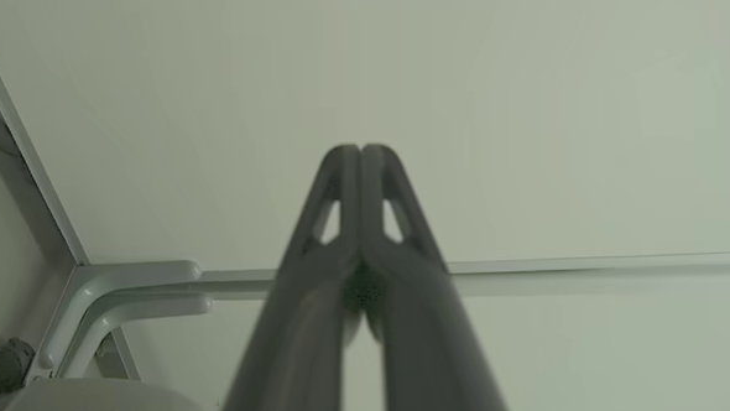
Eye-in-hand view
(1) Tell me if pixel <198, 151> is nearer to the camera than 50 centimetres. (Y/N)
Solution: N.
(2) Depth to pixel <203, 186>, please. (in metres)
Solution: 0.821 metres.
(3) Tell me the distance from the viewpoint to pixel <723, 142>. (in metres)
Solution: 0.753 metres.
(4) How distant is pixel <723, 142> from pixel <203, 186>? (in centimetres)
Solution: 68.1 centimetres.
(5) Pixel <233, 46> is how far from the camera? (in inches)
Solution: 26.5 inches.
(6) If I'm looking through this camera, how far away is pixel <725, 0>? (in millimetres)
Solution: 623 millimetres.
